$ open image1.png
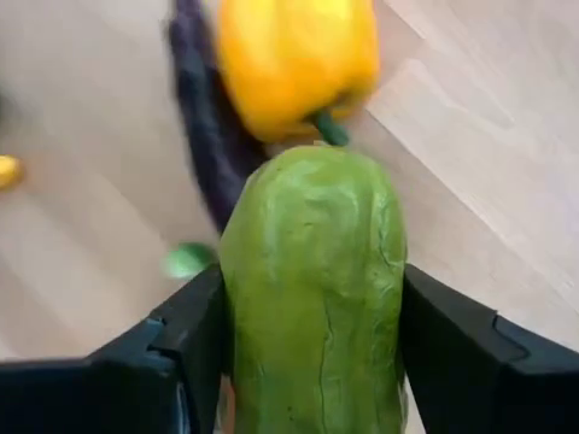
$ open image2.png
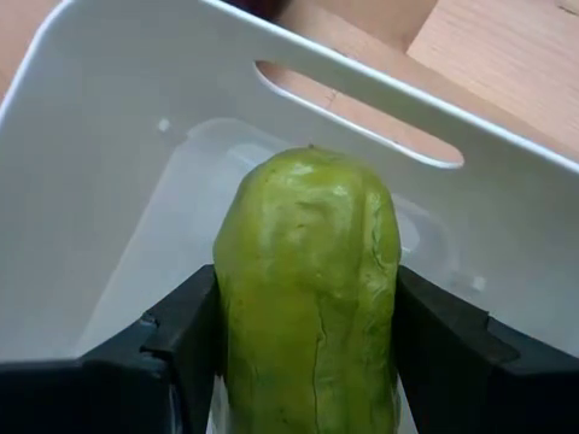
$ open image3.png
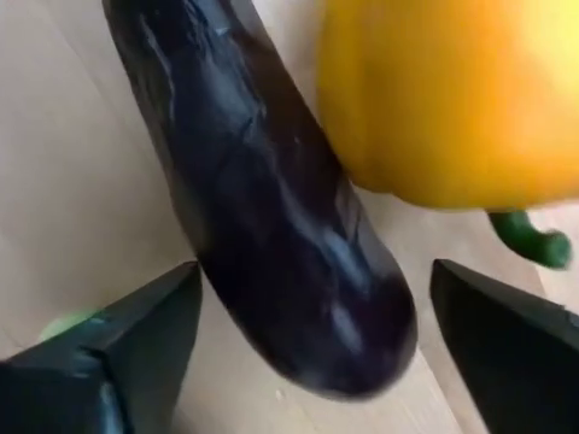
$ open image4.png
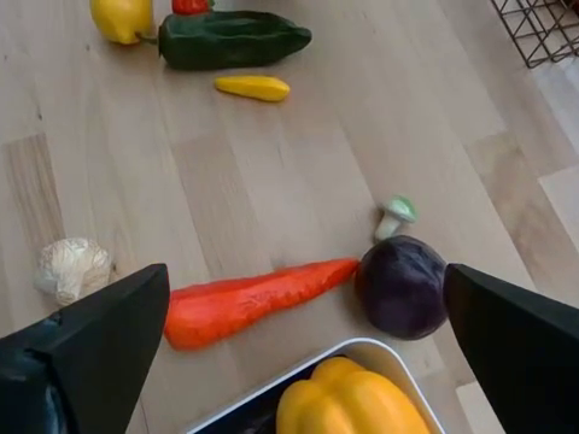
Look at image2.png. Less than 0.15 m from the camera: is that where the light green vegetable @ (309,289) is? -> yes
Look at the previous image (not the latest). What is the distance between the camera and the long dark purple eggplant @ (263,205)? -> 0.08 m
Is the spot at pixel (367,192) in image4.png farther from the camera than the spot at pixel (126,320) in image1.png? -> yes
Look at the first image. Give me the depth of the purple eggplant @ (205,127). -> 0.19 m
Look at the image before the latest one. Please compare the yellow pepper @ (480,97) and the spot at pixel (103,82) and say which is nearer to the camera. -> the yellow pepper @ (480,97)
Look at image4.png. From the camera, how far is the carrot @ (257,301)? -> 0.26 m
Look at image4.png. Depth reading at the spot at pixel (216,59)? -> 0.33 m
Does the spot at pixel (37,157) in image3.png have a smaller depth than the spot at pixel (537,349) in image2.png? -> no
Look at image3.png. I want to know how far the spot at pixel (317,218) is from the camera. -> 0.08 m
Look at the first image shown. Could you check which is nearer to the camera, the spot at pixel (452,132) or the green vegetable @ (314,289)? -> the green vegetable @ (314,289)
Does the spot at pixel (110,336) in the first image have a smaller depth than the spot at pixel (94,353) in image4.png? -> no
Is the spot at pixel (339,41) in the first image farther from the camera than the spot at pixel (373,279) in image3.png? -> yes
